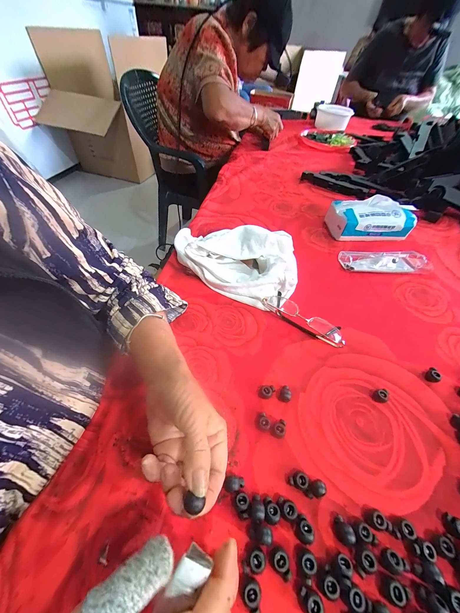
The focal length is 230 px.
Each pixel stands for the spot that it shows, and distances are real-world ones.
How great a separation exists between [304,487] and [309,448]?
38 millimetres

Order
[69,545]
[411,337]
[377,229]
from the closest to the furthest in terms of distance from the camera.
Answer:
[69,545] → [411,337] → [377,229]

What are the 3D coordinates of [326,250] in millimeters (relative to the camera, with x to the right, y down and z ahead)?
(202, -118, 475)

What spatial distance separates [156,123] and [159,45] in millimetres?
1413

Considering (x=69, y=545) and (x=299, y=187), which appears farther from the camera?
(x=299, y=187)

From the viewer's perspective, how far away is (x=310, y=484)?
8.67 inches

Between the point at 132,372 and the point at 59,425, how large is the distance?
0.089 m

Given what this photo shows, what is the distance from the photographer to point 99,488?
210 millimetres

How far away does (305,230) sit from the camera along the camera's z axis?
0.525 metres

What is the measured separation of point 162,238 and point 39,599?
113.3 cm

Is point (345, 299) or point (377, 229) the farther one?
point (377, 229)

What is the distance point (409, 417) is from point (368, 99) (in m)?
1.541

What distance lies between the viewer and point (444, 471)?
235 millimetres

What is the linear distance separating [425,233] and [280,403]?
20.81 inches

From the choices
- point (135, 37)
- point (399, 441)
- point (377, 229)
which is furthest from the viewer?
point (135, 37)

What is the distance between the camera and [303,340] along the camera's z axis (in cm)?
33.5

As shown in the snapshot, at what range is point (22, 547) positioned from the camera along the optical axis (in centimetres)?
18.1

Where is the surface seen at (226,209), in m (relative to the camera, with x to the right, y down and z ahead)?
(-0.008, -0.242, 0.564)

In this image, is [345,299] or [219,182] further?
[219,182]

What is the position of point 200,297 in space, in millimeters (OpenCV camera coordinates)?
(-49, -15, 379)

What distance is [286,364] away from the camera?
0.312m

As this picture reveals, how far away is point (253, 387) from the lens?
289 millimetres

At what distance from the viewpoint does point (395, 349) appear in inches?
12.85
